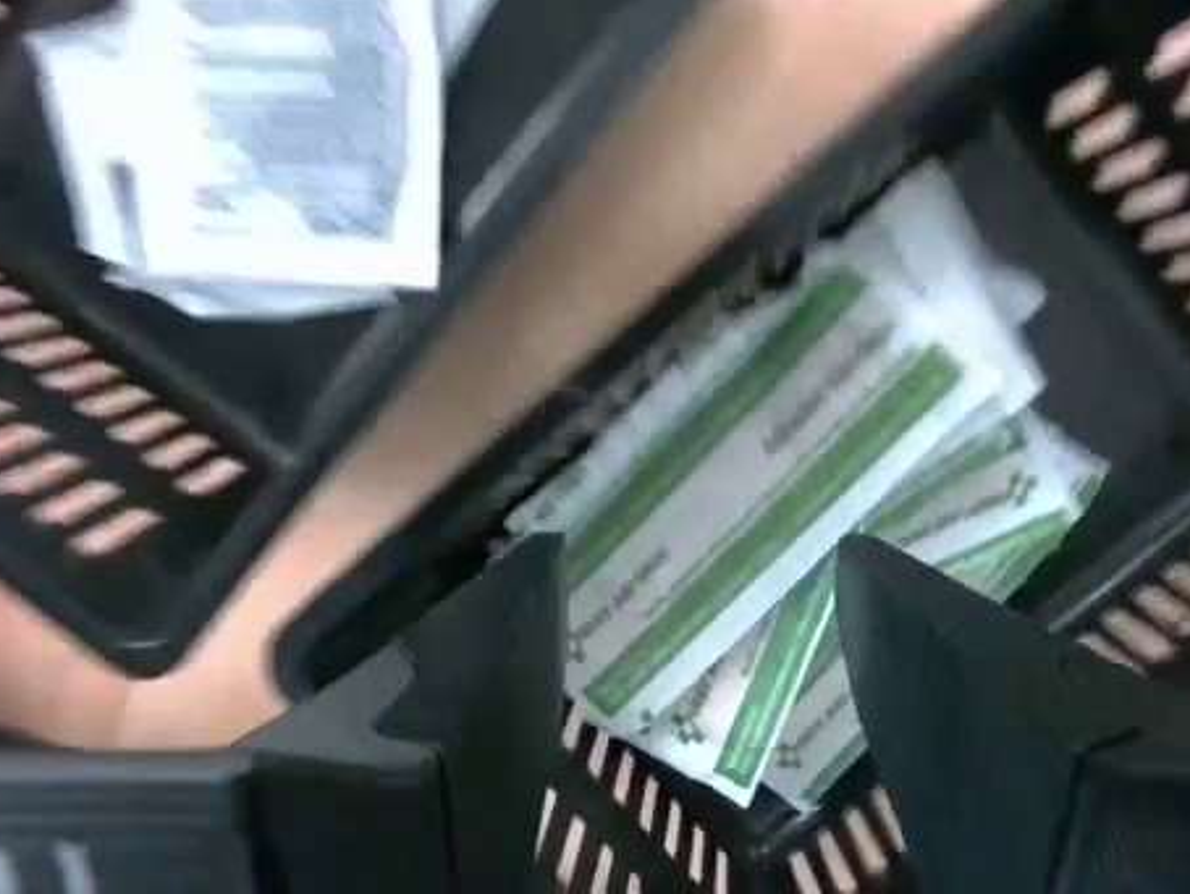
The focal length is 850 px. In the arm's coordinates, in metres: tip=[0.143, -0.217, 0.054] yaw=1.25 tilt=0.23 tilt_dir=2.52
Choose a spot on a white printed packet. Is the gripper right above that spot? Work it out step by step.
White printed packet: at (761, 473)
Spot straight below the gripper: (678, 510)
Error right in the image: about 0.014 m
Error up in the image: about 0.007 m
Image right, in the arm's axes = (cos(yaw), sin(yaw)) = (cos(1.25), sin(1.25)) = (0.315, 0.949)
Image up, in the arm's axes = (-sin(yaw), cos(yaw)) = (-0.949, 0.315)
Move = error right * image right + error up * image up = 0.014 * (0.315, 0.949) + 0.007 * (-0.949, 0.315) = (-0.002, 0.015) m
New position = tip + move = (0.143, -0.217) + (-0.002, 0.015) = (0.141, -0.202) m
Distance to move = sqrt((-0.002)^2 + 0.015^2) = 0.015 m
Lined up (within 0.02 m)? 0.015 < 0.02, so yes
